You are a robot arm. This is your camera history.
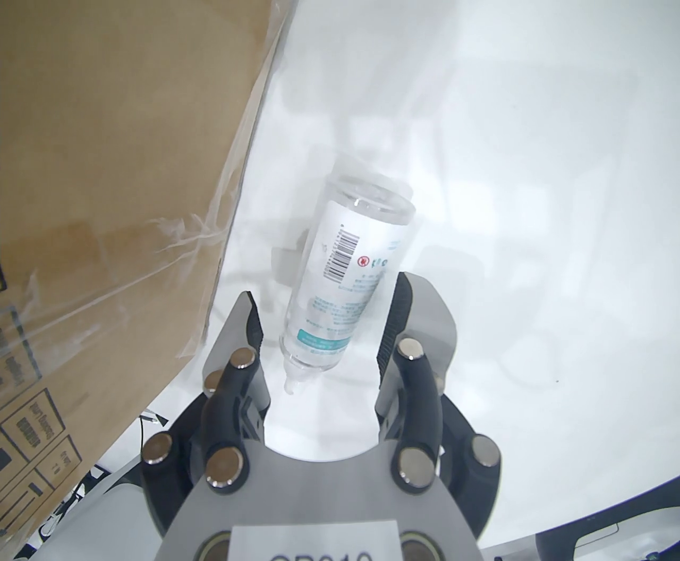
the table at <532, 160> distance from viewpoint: 106 mm
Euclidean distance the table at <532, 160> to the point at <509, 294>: 68 mm
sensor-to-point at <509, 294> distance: 136 mm
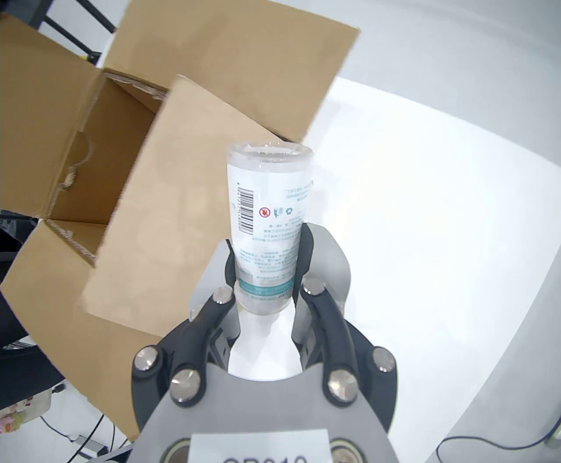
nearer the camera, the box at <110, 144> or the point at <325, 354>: the point at <325, 354>
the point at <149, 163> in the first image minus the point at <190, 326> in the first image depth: -95 mm
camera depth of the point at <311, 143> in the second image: 364 mm
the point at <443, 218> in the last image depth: 316 mm
